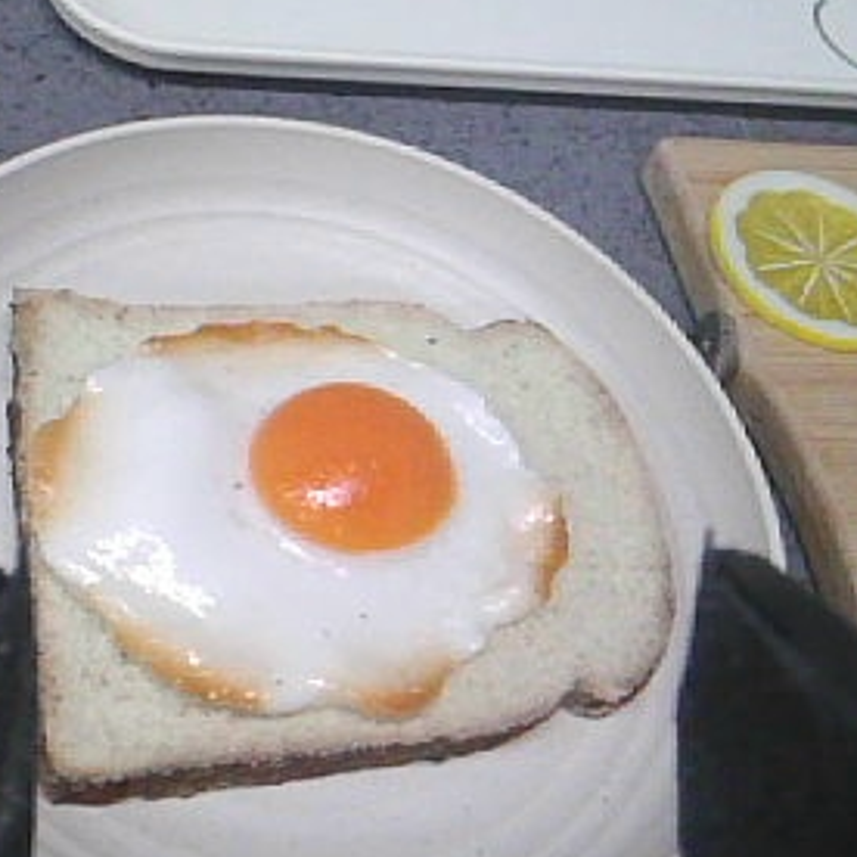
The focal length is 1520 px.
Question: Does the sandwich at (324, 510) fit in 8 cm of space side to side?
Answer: Nope.

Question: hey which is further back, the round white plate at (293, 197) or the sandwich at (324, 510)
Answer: The round white plate.

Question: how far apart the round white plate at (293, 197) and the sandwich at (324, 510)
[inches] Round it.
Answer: 4 in.

